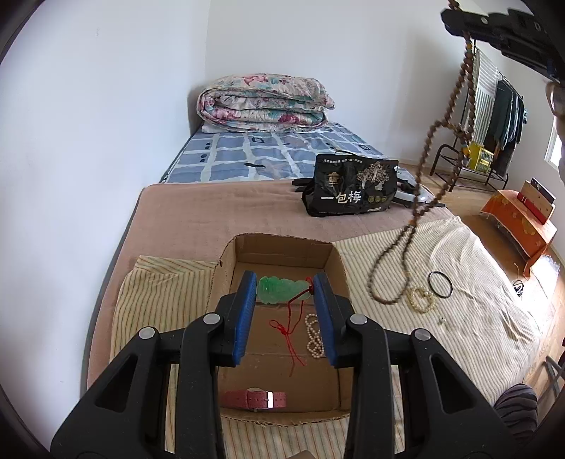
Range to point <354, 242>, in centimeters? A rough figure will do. ~44 cm
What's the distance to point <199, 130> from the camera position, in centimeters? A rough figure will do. ~109 cm
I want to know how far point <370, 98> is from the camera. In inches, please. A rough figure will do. ~60 in
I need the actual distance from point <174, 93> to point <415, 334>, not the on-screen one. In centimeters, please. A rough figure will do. ~96 cm
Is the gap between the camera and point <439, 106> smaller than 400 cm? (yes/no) yes
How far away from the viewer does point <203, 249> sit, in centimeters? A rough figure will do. ~39 cm
